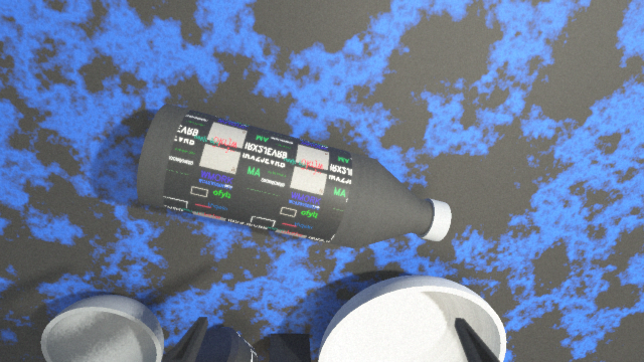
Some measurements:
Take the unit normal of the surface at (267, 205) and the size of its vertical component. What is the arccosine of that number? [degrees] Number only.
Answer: 4
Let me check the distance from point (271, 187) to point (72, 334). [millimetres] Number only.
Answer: 239
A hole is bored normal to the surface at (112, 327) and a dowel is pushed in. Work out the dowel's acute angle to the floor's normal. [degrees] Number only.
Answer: 0
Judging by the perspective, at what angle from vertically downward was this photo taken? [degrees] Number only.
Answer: 23
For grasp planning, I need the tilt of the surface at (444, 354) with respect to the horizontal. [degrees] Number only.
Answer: 40
